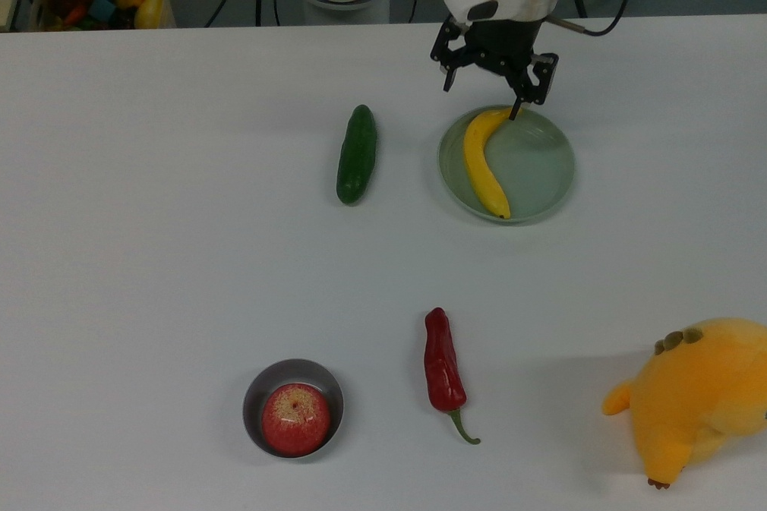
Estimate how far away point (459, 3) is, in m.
0.686
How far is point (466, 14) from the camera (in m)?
0.692
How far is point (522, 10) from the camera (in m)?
0.704
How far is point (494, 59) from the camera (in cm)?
80.8
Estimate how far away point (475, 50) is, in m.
0.809
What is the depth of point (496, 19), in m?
0.731
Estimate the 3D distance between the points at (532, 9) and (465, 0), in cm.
7.5
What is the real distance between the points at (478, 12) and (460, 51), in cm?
14.2
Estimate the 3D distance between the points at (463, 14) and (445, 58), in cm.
15.2
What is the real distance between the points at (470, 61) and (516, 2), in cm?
13.1
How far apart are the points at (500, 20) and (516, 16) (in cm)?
2.5
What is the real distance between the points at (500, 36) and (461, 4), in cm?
8.0
